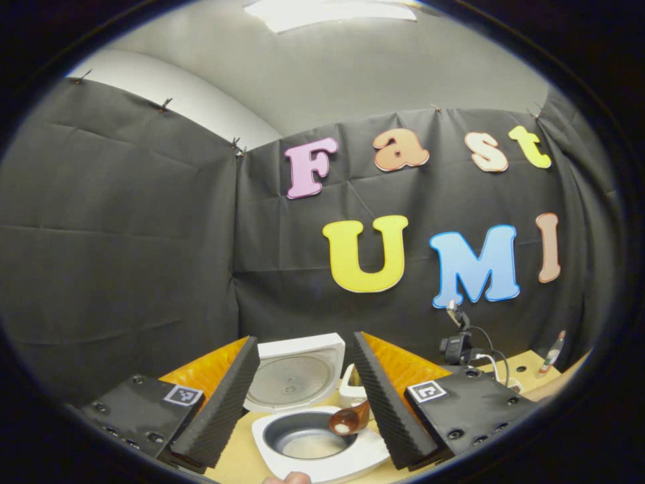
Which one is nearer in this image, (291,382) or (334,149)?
(291,382)

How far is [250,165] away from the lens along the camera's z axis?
3.928ft

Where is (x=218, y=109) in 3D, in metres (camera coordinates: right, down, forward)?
(-1.121, -1.710, 1.770)

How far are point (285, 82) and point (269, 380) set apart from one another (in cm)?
302.1

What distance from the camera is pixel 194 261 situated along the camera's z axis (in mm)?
843

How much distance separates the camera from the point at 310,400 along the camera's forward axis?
42.4 centimetres

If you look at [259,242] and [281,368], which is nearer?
[281,368]

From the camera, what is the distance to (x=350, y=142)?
3.187 feet

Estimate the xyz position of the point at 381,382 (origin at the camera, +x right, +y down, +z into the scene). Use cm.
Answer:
(3.2, 8.0, 8.4)

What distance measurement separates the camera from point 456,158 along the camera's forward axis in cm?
71.2

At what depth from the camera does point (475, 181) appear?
66.5 centimetres

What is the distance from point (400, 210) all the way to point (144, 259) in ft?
3.409

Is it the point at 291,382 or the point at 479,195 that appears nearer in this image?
the point at 291,382

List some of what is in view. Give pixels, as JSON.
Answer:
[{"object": "rice cooker", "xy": [316, 444]}]

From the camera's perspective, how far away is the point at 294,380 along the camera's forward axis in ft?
1.304

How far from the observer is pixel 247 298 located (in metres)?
0.983

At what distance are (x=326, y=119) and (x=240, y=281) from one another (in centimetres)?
275.8

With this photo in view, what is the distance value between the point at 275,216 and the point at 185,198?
18.21 inches
